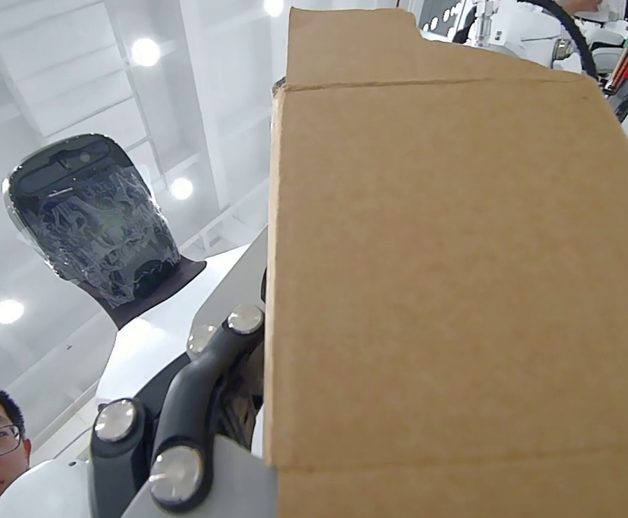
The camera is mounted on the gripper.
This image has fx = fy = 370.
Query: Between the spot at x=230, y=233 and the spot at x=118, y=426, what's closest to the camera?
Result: the spot at x=118, y=426
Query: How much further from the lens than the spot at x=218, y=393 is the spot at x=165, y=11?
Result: 141.0 inches
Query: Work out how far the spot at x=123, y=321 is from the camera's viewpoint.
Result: 18.8 inches
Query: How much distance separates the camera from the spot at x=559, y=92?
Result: 3.7 inches
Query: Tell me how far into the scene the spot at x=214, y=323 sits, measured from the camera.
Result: 3.8 inches
